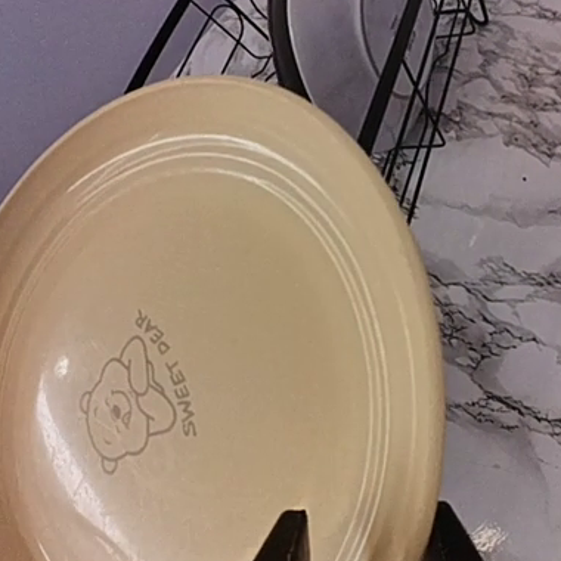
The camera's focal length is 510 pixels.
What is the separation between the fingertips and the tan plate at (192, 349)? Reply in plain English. Measured at the fingertips, my distance to the tan plate at (192, 349) is 2.8 in.
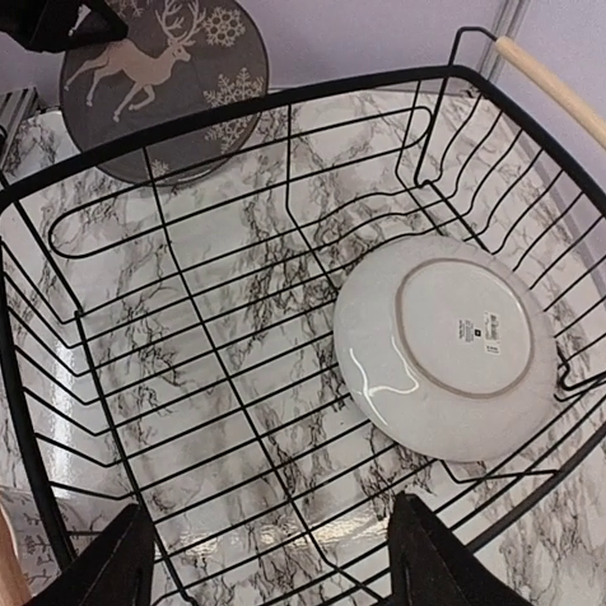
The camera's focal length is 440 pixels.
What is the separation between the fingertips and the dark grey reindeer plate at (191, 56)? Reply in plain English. Measured at the fingertips, my distance to the dark grey reindeer plate at (191, 56) is 16.7 in.
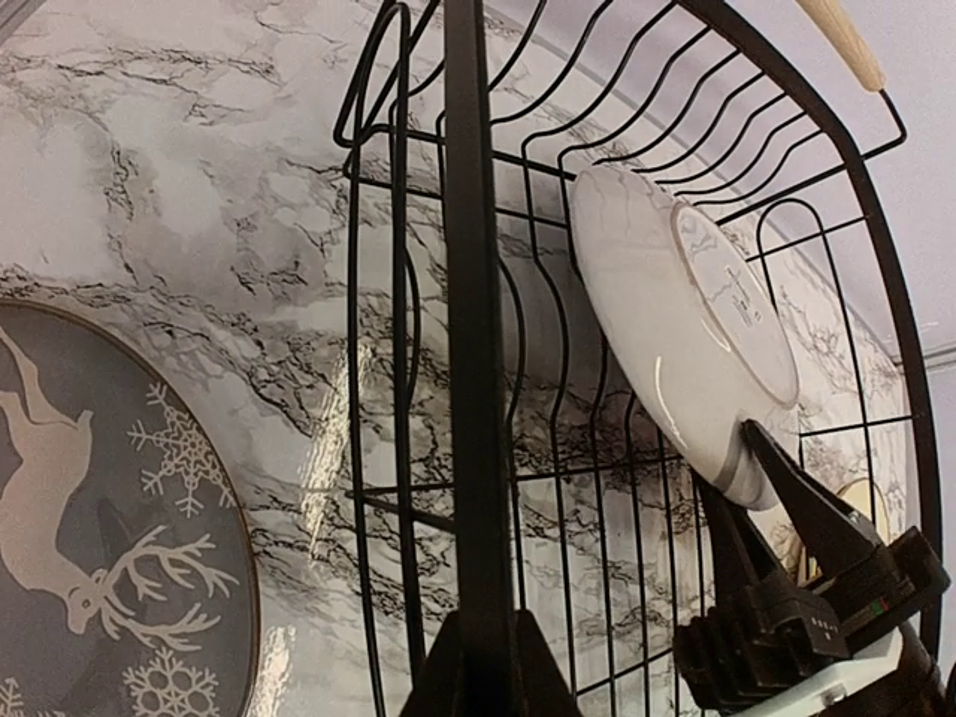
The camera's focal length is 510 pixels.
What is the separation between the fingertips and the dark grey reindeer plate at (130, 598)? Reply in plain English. Measured at the fingertips, my distance to the dark grey reindeer plate at (130, 598) is 6.0 in.
